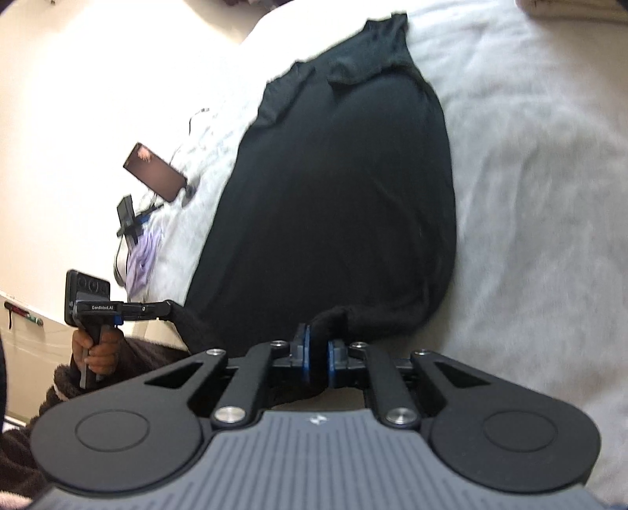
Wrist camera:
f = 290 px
In the actual world, the pale fleecy blanket at (x=550, y=195) is how far from the surface at (x=439, y=402) (millimeters)? My estimate is 161 mm.
In this picture, how far from the camera is the phone at (x=155, y=172) (millimeters)? Close to 570 mm.
What is the true 3D distance from the small black clip at (x=128, y=218) to the phone at (x=155, y=172) (millimeters)? Straight line: 283 mm.
When you look at this photo, can you tell me which of the two, the small black clip at (x=128, y=218) or the pale fleecy blanket at (x=550, y=195), is positioned farther away from the camera that took it? It would be the small black clip.
